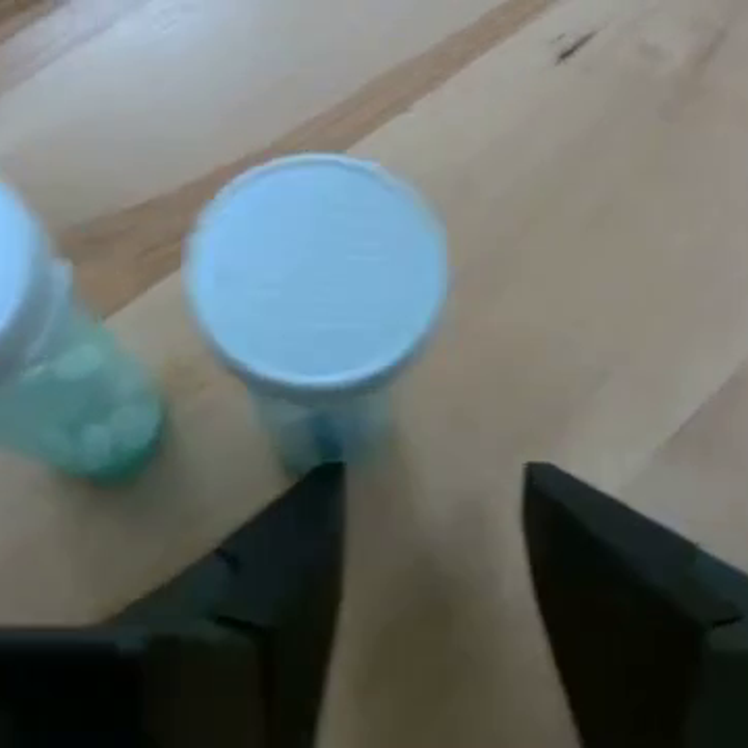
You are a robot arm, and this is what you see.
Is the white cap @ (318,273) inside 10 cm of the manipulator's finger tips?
Yes.

